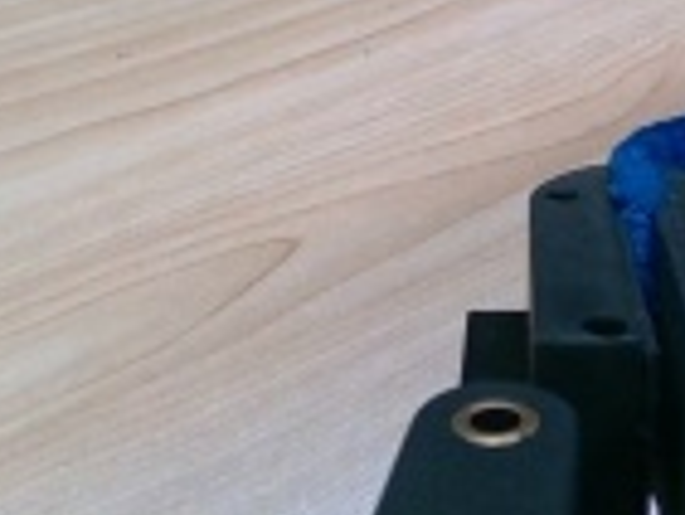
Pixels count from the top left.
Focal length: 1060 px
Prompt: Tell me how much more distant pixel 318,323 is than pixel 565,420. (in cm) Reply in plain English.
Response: Roughly 12.6 centimetres.

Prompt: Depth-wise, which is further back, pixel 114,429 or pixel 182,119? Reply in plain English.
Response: That's pixel 182,119.

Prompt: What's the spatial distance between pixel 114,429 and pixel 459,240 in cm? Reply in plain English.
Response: Close to 7.1 centimetres.

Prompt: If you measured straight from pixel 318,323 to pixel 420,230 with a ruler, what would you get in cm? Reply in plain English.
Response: ~2.8 centimetres

